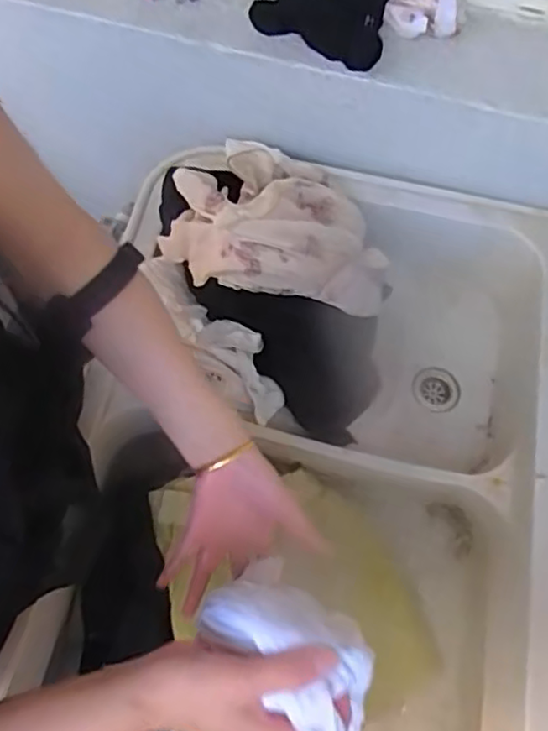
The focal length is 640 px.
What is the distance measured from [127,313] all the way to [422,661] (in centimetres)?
53.3

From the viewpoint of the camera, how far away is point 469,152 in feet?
2.548

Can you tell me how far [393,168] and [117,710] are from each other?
685 mm

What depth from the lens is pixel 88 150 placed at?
0.961m

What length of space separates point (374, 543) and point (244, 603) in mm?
383

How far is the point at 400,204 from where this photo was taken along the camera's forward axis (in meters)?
0.822

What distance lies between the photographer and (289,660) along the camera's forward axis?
393 mm

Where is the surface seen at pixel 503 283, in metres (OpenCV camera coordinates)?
(0.292, -0.105, 0.818)

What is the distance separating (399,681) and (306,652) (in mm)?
407

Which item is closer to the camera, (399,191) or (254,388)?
(254,388)

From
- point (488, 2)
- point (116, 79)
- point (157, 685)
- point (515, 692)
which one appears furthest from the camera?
point (116, 79)

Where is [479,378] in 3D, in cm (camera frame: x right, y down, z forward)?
(27.8, 1.7, 87.1)

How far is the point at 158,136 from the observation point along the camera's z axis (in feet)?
2.980

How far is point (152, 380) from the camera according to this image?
0.508 metres

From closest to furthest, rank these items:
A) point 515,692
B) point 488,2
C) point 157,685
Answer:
point 157,685 < point 515,692 < point 488,2

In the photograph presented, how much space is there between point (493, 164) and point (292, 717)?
656 millimetres

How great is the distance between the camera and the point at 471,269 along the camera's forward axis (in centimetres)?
83.1

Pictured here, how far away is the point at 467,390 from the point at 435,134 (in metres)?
0.331

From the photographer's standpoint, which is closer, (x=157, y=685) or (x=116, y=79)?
(x=157, y=685)

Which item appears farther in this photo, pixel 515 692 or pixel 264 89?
pixel 264 89

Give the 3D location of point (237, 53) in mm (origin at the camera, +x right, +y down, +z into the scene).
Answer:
(-43, -362, 734)

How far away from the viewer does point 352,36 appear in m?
0.726

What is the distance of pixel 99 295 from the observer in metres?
0.478
